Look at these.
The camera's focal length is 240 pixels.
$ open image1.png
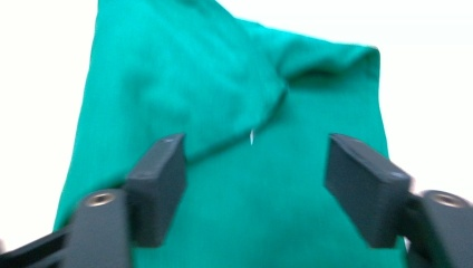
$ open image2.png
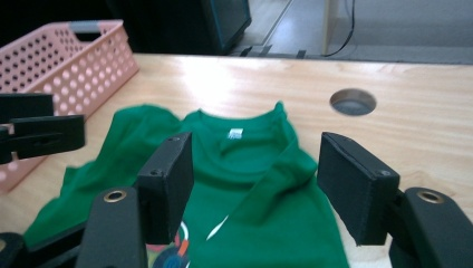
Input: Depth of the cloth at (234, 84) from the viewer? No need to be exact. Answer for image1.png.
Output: 20 centimetres
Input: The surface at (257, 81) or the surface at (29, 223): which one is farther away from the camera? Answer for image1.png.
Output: the surface at (257, 81)
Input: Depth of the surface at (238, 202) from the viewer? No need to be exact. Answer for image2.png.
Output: 22 centimetres
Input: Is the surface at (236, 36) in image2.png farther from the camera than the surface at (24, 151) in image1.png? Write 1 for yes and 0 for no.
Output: 1
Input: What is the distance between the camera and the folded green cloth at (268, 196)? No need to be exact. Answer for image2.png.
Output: 20 centimetres
